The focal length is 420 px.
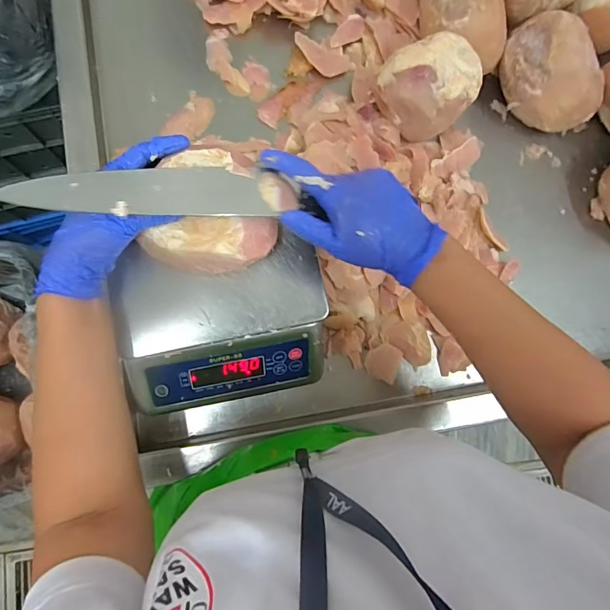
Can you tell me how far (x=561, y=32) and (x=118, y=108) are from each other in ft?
1.942

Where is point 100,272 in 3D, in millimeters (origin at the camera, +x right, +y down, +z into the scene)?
(-179, -29, 350)

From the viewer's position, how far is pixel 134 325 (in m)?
0.413

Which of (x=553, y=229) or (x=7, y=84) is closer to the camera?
(x=7, y=84)

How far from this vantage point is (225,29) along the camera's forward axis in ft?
1.853

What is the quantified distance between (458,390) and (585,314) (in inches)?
8.80

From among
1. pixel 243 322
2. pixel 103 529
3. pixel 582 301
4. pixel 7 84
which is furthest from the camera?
pixel 582 301

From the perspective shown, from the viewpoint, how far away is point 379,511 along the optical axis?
0.258 metres

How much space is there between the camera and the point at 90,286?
344mm

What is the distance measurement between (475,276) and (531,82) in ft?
1.271

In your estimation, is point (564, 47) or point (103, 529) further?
point (564, 47)

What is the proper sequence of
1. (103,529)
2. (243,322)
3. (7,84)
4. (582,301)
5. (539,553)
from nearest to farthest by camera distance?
(539,553), (103,529), (243,322), (7,84), (582,301)

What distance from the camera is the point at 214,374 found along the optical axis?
1.581 ft

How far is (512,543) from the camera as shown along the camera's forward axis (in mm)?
236

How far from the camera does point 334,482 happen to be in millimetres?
291

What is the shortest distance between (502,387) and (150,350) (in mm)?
327

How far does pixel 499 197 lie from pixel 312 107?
301 millimetres

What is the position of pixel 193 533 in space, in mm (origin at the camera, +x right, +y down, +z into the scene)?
(-70, 139, 264)

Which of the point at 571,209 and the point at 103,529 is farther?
the point at 571,209

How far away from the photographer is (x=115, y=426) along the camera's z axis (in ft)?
1.125

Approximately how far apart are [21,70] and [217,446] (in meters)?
0.547

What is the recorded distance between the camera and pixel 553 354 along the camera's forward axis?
1.179ft

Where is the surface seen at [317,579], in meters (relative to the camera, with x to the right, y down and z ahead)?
(0.005, 0.141, 0.230)
